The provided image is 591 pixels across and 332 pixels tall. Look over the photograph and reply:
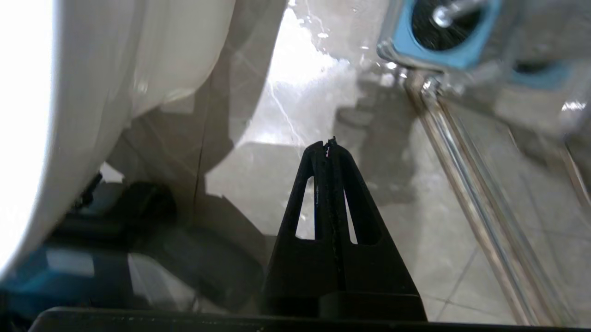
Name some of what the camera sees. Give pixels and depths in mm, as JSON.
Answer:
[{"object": "brush holder", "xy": [443, 32], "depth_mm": 337}]

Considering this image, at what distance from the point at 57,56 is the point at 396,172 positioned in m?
0.530

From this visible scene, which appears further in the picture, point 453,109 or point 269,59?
point 269,59

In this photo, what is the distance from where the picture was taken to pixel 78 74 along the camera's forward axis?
0.554ft

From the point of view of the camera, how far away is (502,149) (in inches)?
20.11

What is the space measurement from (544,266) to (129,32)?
0.762 m

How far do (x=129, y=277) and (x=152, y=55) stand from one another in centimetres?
29.1

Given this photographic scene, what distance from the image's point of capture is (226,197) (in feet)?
2.046

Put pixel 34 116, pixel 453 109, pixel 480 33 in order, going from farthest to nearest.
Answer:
pixel 453 109 > pixel 480 33 > pixel 34 116

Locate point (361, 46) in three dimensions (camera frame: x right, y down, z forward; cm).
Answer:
(11.3, -20.3, 50.2)

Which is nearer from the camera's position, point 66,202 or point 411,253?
point 66,202

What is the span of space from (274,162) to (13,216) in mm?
426

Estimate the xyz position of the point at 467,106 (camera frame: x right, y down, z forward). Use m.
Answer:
(0.208, -0.072, 0.357)

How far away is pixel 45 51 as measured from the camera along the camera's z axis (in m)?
0.152

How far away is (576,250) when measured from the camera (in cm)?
55.5

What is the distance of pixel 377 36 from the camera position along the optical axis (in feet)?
1.621

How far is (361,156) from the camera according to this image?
0.569 meters

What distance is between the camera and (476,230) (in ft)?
1.902
